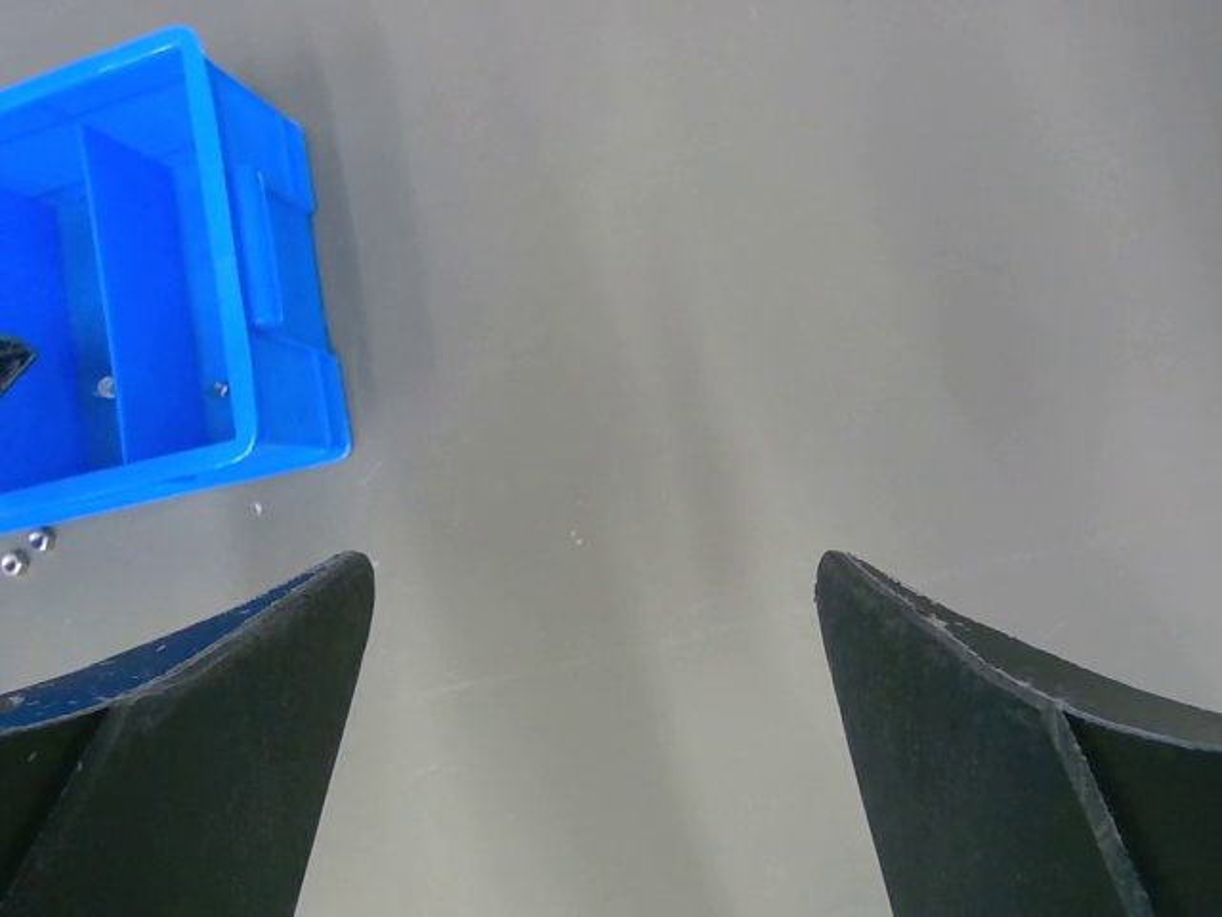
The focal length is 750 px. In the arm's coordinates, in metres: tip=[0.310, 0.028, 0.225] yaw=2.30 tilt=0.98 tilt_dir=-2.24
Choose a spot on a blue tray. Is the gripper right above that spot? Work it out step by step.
Blue tray: pixel (159, 268)
Spot straight below the gripper: (705, 546)
Error right in the picture: about -0.287 m
Error up in the picture: about 0.145 m
Picture right, in the arm's axes = (cos(yaw), sin(yaw)) = (cos(2.30), sin(2.30)) = (-0.666, 0.746)
Picture up, in the arm's axes = (-sin(yaw), cos(yaw)) = (-0.746, -0.666)
Move = error right * picture right + error up * picture up = -0.287 * (-0.666, 0.746) + 0.145 * (-0.746, -0.666) = (0.083, -0.311) m
Target = tip + move = (0.310, 0.028) + (0.083, -0.311) = (0.393, -0.283) m
Distance to move = sqrt(0.083^2 + (-0.311)^2) = 0.322 m
Lined up (within 0.02 m)? 0.322 >= 0.02, so no
